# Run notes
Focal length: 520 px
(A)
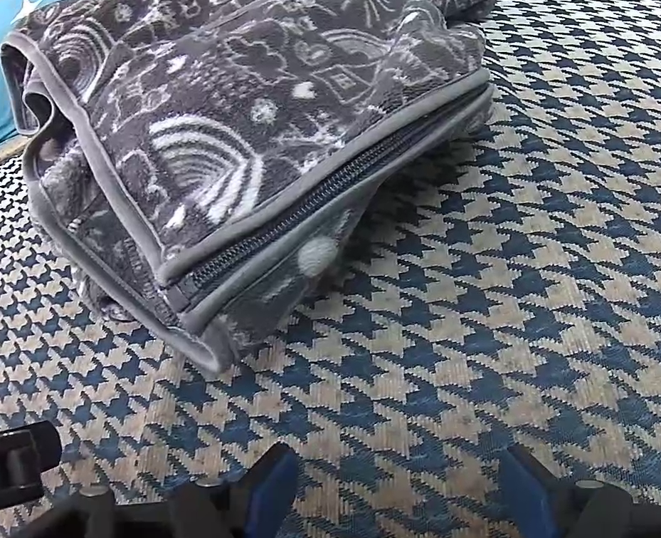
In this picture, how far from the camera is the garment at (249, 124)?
0.203 m.
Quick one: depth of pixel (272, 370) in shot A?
0.211 m.
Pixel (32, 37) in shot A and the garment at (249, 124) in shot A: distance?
0.167 m.
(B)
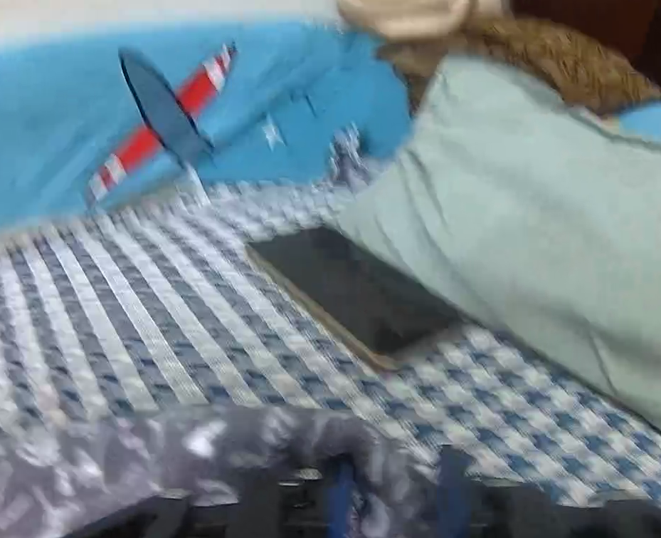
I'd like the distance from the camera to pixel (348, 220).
0.420 m.
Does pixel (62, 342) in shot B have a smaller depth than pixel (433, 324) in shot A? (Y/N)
N.
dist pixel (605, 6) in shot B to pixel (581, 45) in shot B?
0.109 m.
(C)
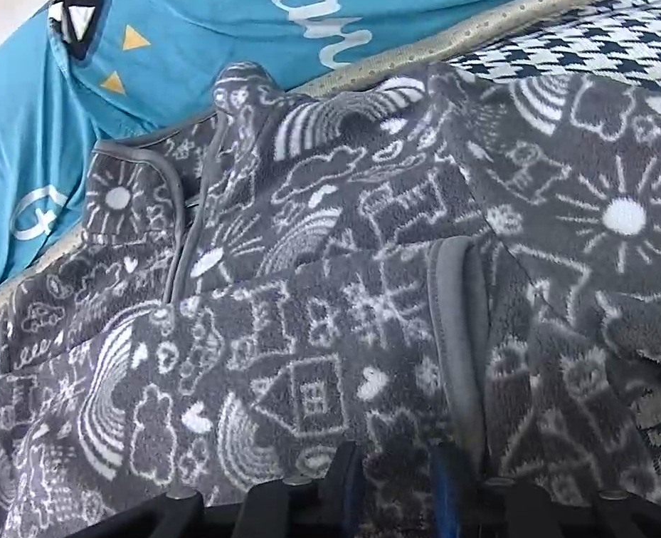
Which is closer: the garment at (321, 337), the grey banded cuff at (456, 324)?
The grey banded cuff.
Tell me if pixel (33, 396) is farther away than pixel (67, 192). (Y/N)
N.
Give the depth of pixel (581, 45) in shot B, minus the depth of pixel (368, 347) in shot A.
0.196 m.
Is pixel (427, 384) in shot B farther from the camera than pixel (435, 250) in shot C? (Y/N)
Y.
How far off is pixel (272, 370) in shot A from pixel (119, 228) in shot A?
0.088 m.
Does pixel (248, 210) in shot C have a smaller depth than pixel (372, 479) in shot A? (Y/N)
N.
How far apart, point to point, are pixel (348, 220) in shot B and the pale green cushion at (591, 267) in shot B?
0.192 m.
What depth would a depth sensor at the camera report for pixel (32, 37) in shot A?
0.248 m.
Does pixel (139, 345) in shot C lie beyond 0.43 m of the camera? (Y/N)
N.
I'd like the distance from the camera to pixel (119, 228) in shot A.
0.212 m.
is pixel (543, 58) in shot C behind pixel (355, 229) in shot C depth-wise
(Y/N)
Y.
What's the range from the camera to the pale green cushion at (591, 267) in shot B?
0.299 m.
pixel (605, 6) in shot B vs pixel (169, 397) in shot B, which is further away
Pixel (605, 6) in shot B.
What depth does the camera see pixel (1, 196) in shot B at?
0.387 m.
